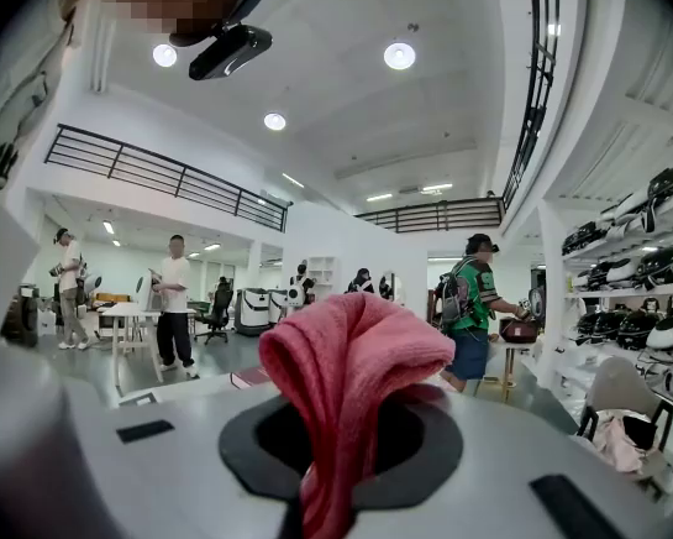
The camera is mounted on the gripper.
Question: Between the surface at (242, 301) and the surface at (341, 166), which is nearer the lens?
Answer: The surface at (242, 301).

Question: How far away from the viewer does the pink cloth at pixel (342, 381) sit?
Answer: 0.07 m.

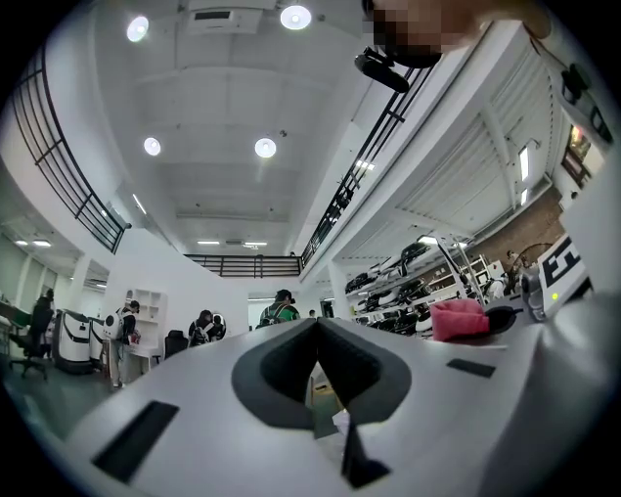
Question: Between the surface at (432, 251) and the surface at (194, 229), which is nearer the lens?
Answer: The surface at (432, 251).

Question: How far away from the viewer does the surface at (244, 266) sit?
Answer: 4.61 m.

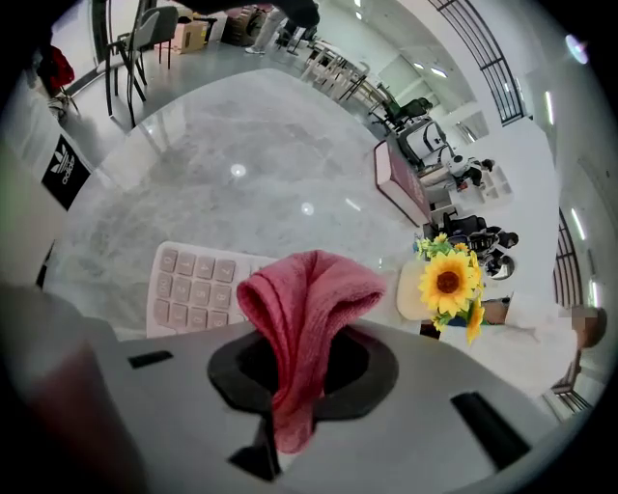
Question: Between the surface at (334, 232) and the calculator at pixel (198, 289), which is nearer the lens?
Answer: The calculator at pixel (198, 289).

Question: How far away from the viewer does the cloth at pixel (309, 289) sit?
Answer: 0.09 m.

